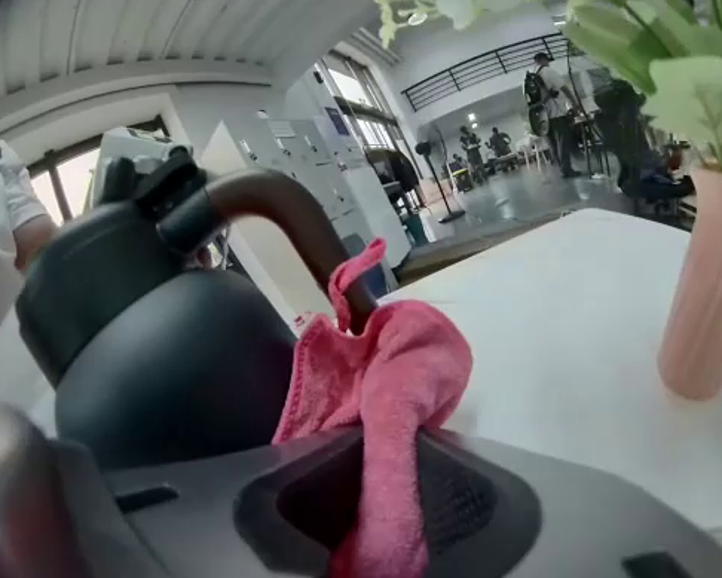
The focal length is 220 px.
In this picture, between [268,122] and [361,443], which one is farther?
[268,122]

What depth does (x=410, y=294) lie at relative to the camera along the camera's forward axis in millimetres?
378

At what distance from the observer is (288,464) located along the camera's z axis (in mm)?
62

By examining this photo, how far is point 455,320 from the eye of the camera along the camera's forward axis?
25.1 centimetres

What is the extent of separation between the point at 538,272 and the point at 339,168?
2.042 meters

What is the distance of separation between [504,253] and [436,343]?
314mm

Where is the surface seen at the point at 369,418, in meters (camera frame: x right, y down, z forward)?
(0.002, 0.055, 0.087)

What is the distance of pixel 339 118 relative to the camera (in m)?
2.962

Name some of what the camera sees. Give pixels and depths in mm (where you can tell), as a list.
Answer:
- kettle (152, 339)
- pink cloth (382, 384): 95 mm
- pink vase (715, 286)

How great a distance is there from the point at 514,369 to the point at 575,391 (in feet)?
0.170

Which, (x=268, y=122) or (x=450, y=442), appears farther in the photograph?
(x=268, y=122)

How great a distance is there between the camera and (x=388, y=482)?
6.7 centimetres

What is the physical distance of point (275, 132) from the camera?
1.454 meters

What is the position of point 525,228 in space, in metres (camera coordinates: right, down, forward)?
(1.417, -0.575, 1.652)

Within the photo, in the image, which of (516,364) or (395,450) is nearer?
(395,450)

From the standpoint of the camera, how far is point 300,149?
1607mm

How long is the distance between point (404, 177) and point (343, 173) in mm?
1922

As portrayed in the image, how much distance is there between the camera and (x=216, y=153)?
1.302 meters
